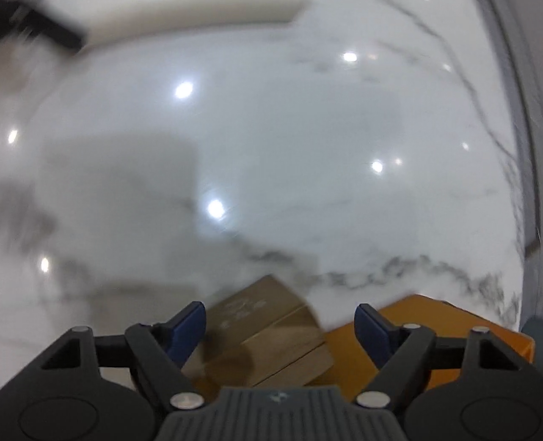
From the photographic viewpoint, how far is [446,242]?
0.240m

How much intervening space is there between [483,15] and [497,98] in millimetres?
961

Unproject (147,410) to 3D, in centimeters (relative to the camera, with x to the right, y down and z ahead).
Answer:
(-2.4, 3.7, 5.1)

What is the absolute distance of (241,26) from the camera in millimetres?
178

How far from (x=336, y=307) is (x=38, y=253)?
0.199 meters

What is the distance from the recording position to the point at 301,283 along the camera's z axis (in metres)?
0.203

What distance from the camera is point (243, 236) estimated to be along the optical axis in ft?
0.623

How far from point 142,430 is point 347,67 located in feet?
0.744

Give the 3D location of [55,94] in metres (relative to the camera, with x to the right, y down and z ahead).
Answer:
(-0.130, -0.078, 0.148)

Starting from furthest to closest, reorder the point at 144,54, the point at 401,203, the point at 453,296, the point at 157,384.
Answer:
the point at 453,296
the point at 401,203
the point at 144,54
the point at 157,384

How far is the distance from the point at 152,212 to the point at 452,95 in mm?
256

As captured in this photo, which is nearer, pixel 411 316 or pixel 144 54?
pixel 144 54

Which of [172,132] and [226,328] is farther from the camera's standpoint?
[172,132]

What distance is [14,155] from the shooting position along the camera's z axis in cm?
14.3

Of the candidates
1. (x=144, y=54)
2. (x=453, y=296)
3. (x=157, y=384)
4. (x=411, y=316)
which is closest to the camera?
(x=157, y=384)

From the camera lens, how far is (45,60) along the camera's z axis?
14.3 centimetres

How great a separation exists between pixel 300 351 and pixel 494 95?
1.029 feet

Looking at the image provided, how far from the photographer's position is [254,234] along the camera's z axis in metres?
0.192

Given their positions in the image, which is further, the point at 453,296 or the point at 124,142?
the point at 453,296

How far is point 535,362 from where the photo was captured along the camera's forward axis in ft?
2.852

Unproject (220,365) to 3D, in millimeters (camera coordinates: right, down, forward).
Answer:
(-21, 58, 117)

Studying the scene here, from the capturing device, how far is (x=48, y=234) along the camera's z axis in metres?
0.155

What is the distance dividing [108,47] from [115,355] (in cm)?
17.3
